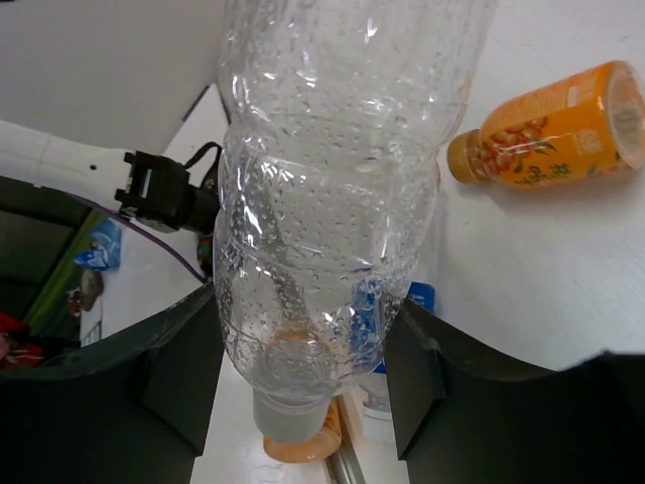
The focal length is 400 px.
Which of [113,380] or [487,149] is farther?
[487,149]

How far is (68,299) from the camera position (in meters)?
3.43

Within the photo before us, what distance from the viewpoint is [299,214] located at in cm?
10.6

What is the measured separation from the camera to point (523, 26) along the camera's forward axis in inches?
13.17

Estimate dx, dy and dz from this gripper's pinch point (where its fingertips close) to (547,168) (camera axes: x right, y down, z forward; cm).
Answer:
(14.6, -6.6, 9.4)

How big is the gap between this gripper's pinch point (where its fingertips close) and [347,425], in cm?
25.1

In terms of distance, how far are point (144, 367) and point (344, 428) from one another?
1.046 feet

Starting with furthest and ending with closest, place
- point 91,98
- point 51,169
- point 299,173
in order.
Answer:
point 91,98
point 51,169
point 299,173

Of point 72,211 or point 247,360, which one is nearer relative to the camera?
point 247,360

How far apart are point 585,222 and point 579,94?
3.57 inches

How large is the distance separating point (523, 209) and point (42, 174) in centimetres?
47.8

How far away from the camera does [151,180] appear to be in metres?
0.48

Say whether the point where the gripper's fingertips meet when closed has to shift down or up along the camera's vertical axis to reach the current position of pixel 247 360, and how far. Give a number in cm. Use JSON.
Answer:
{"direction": "down", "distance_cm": 1.8}

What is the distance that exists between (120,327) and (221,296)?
2.474 ft

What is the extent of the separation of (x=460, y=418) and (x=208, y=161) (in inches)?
25.92

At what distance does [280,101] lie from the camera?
108mm

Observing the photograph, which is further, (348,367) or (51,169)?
(51,169)

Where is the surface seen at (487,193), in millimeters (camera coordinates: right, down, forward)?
(134, -45, 320)

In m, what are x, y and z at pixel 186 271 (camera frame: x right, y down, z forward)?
(-0.218, 0.038, 0.632)

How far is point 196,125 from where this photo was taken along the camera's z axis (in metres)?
0.73

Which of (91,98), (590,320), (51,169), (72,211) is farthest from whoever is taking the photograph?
(72,211)

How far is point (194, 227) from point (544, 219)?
16.67 inches

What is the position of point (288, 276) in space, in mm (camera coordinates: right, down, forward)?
(-9, 8, 109)

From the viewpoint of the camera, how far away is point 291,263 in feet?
0.35

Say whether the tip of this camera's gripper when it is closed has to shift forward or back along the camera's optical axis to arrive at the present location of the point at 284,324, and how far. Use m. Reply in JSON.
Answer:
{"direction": "back", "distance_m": 0.036}

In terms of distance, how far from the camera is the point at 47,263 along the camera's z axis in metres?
3.75

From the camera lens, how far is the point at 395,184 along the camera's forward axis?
0.11 m
